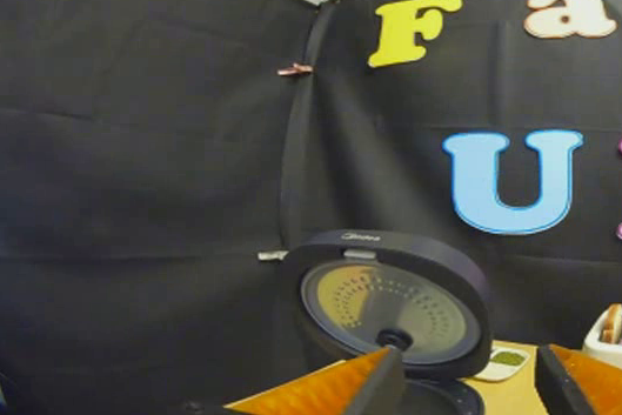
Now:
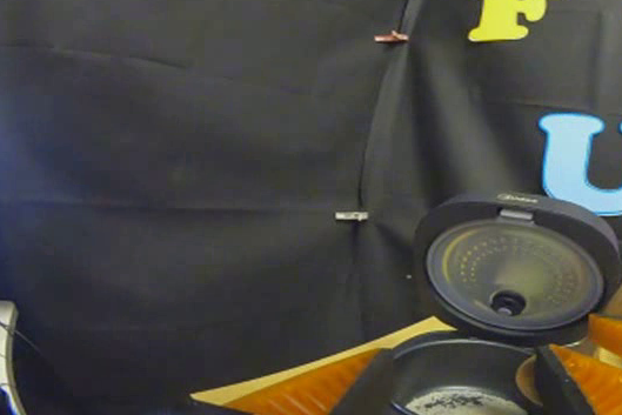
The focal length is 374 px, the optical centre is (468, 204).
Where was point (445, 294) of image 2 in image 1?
[333, 333]
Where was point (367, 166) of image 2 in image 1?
[283, 204]
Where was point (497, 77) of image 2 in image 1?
[398, 101]
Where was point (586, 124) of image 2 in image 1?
[490, 141]
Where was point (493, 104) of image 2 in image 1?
[397, 130]
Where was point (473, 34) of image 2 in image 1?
[372, 59]
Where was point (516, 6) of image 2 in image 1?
[413, 25]
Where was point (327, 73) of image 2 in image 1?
[234, 112]
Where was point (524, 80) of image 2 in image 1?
[425, 102]
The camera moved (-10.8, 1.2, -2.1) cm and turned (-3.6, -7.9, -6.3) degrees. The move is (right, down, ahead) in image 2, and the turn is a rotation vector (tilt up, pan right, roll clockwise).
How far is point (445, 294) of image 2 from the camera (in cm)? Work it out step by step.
Match in image 1: (333, 333)
Lens distortion: too large to triangulate
Depth: about 51.5 cm
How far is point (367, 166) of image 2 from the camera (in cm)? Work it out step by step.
Match in image 1: (283, 204)
Lens distortion: too large to triangulate
Depth: about 131.1 cm
